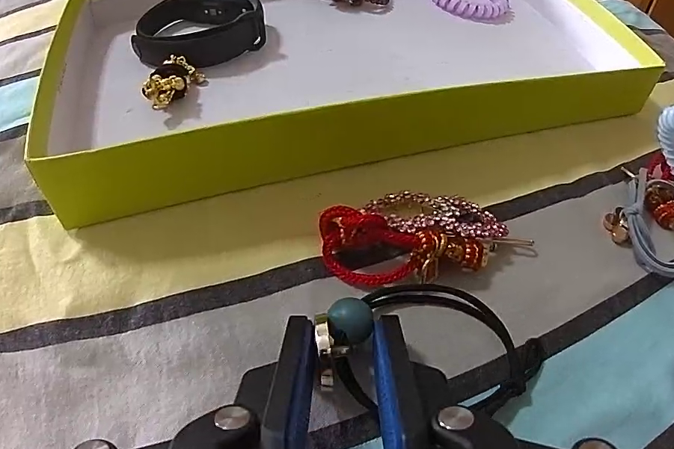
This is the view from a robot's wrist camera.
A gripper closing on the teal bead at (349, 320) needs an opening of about 12 millimetres.
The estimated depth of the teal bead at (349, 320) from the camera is 117 millimetres.
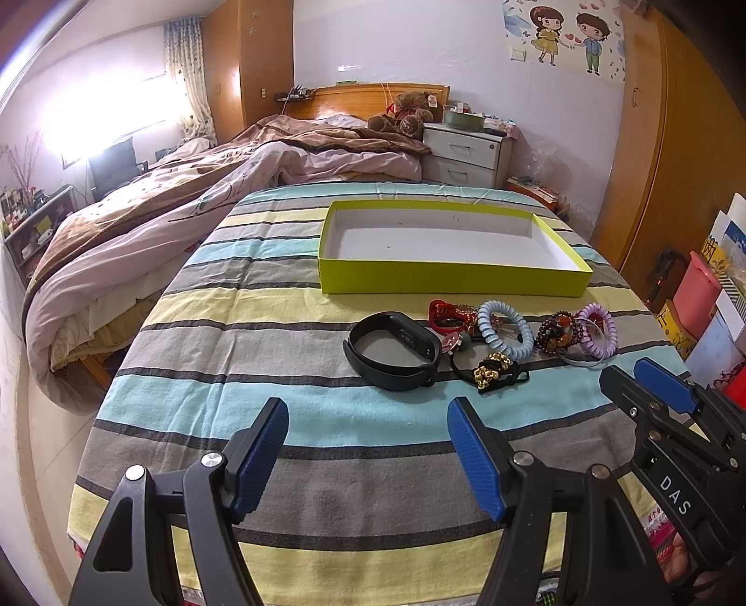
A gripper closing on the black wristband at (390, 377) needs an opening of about 67 millimetres.
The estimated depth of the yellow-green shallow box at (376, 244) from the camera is 307 millimetres.
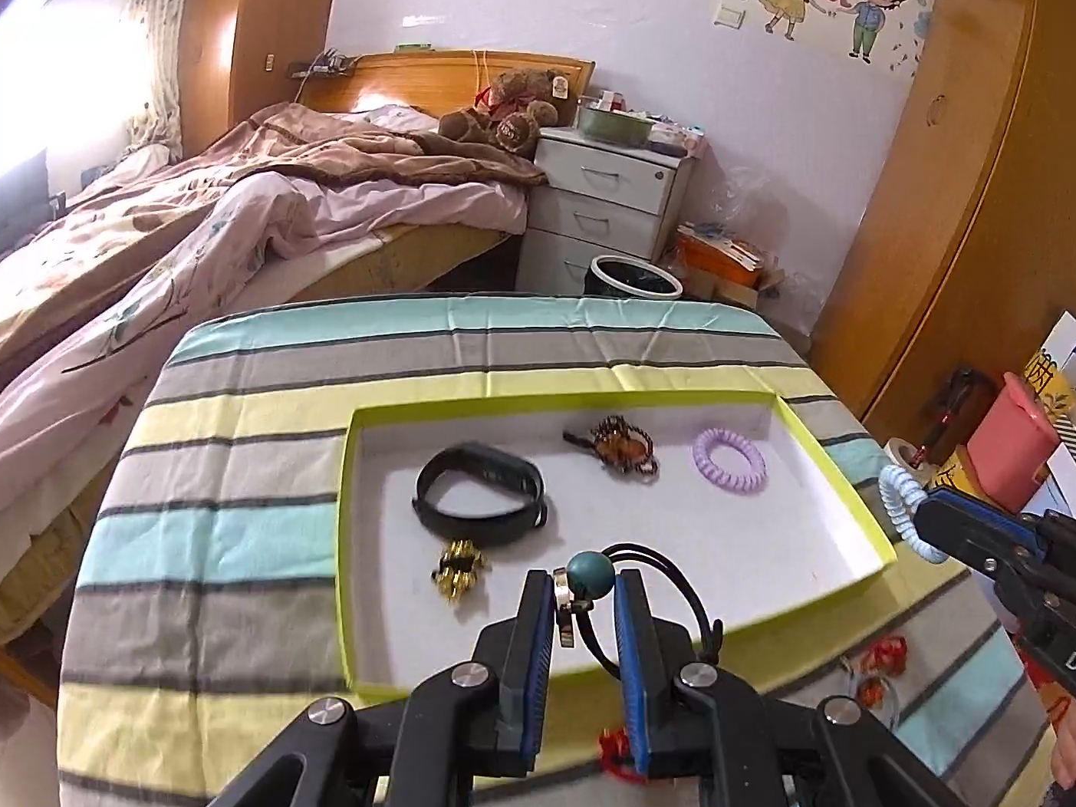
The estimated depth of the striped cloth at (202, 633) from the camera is 147 millimetres.
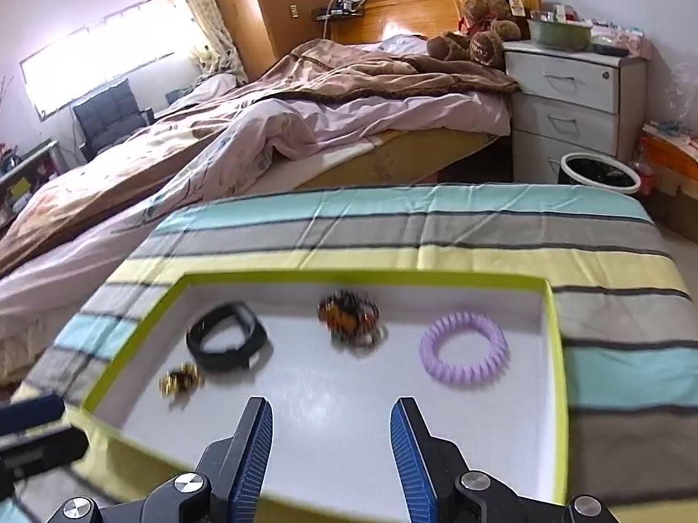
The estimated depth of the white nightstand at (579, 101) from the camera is 818 millimetres.
